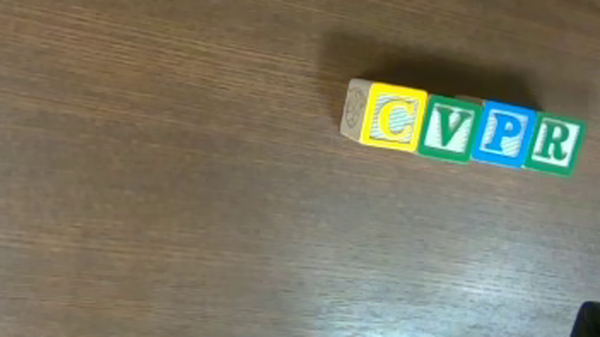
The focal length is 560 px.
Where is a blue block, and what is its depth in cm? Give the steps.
Position in the image: (505, 132)
Endpoints: (497, 165), (511, 107)
Apparent span = sqrt((511 - 497)^2 + (165 - 107)^2) = 60 px
True span ≈ 3.0 cm
Distance from the camera = focal length * true span / apparent span = 560 * 3.0 / 60 = 28.0 cm
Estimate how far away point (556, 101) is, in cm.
31.3
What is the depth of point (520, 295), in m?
0.333
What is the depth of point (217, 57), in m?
0.274
